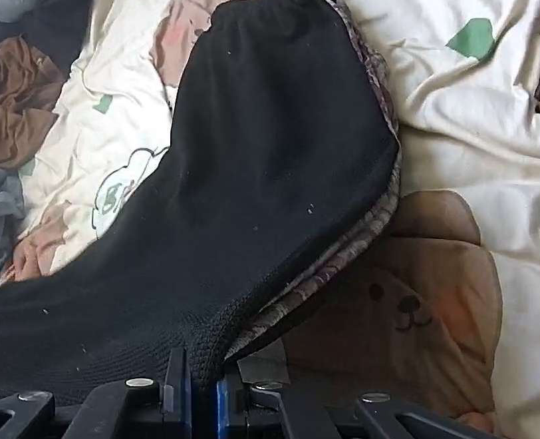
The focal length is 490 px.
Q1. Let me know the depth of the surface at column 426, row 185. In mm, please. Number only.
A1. 349

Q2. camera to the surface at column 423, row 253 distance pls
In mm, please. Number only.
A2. 324

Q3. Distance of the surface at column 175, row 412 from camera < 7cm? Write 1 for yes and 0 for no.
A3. 0

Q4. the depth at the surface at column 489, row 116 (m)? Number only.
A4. 0.326

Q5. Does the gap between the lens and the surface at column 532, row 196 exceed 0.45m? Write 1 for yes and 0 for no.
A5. 0

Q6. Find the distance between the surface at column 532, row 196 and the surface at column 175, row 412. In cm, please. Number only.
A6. 28.2

